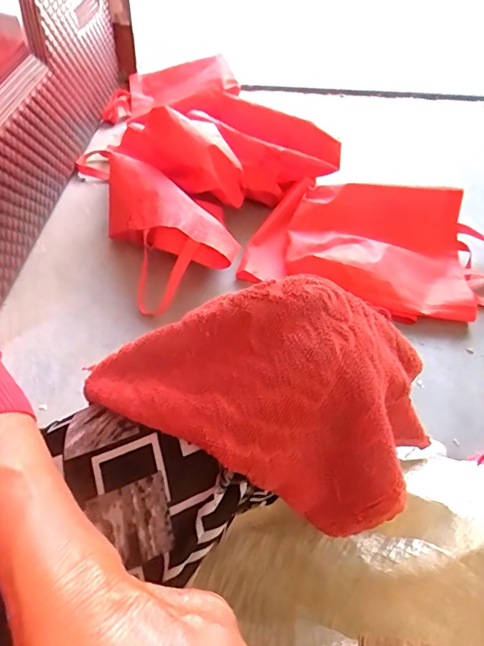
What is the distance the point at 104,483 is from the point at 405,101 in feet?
6.829

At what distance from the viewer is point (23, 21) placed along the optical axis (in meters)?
0.965

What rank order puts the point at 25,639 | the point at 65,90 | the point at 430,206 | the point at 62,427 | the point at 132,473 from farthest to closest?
the point at 65,90, the point at 430,206, the point at 62,427, the point at 132,473, the point at 25,639

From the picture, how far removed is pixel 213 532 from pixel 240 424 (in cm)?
8.0

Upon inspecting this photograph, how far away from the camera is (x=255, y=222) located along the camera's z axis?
1.184m

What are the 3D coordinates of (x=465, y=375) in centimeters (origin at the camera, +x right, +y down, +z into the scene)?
(42.9, 10.0, 92.5)

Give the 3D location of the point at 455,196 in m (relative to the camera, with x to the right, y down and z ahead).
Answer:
(0.495, -0.293, 1.123)

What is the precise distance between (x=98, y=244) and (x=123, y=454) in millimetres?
870

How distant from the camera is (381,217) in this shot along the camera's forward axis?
1.109m

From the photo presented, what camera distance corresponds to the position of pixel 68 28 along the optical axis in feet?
4.014

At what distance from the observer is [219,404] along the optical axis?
1.002ft

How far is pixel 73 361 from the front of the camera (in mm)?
876

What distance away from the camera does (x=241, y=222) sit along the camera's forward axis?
3.886 feet

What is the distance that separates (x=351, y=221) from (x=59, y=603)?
1052mm

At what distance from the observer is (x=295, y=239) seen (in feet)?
3.529

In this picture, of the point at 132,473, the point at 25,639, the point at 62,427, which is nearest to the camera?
the point at 25,639

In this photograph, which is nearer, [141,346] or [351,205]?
[141,346]

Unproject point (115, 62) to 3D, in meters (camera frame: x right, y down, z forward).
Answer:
(-0.419, -0.860, 1.597)

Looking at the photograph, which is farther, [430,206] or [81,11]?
[81,11]

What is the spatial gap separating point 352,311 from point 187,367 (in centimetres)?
12.3

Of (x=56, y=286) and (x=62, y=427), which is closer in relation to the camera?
(x=62, y=427)

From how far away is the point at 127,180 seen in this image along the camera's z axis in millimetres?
1047

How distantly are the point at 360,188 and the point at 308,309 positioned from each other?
895 millimetres
